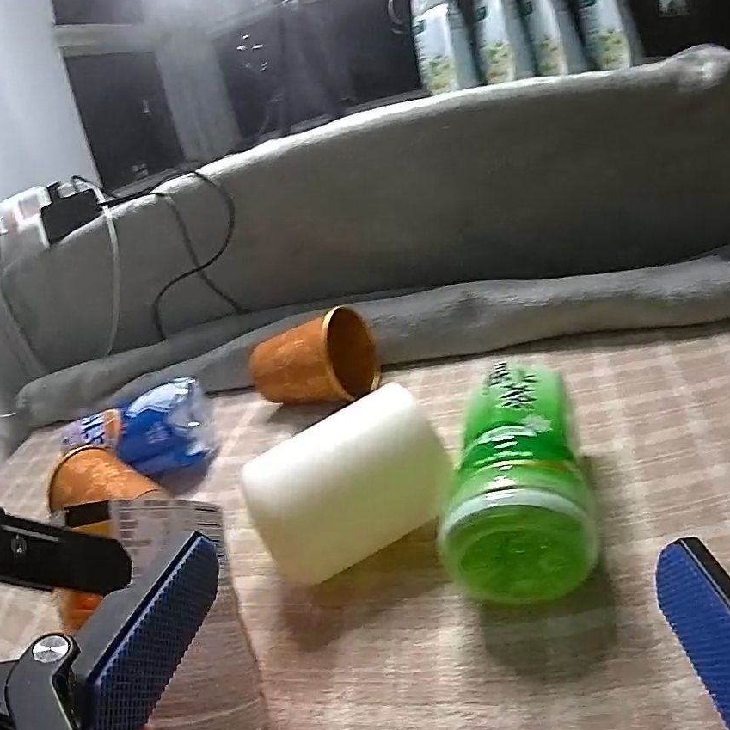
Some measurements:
Query: If someone who confuses left with right were asked to point at the object on the right here, which would they point at, the white cup or the green tea bottle located at 521,499? Return JSON.
Result: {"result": "the white cup"}
Query: To swap the places of the green tea bottle located at 521,499 and the white cup, which way in the image must the green tea bottle located at 521,499 move, left or right? Return JSON.
Result: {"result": "left"}
